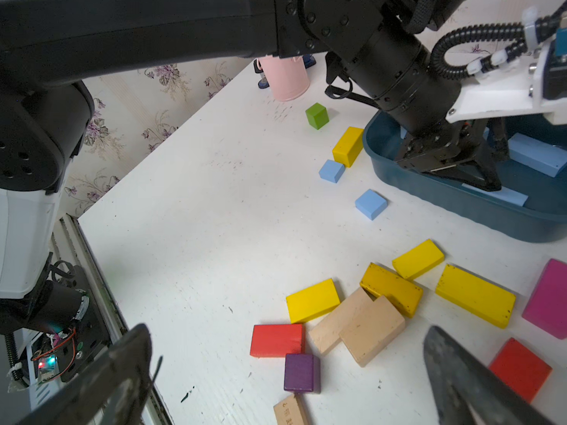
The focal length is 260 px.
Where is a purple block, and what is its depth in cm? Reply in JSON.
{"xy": [300, 363], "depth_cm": 25.5}
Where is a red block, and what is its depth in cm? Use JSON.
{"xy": [523, 371], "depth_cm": 21.2}
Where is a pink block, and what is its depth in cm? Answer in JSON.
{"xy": [553, 306], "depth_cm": 22.9}
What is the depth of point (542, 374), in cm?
20.8
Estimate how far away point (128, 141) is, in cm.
68.6
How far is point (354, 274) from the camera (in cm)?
31.6
